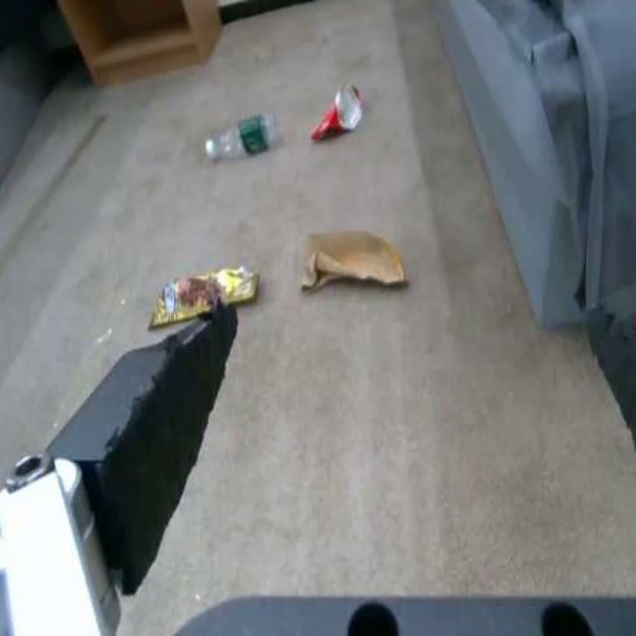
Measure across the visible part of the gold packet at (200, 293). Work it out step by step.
Physical span ~ 19.8 cm
Edge pixels: (154, 306), (258, 279)
Span in pixels = sqrt((258 - 154)**2 + (306 - 279)**2) = 107 px
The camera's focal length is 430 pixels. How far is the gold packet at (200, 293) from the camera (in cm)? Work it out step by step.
Depth = focal length * physical span / span in pixels = 430 * 19.8 / 107 = 79.6 cm
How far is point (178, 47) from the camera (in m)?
1.465
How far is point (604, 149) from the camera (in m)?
0.394
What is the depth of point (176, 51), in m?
1.474
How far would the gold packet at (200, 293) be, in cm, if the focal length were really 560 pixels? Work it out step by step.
Depth = focal length * physical span / span in pixels = 560 * 19.8 / 107 = 103.6 cm
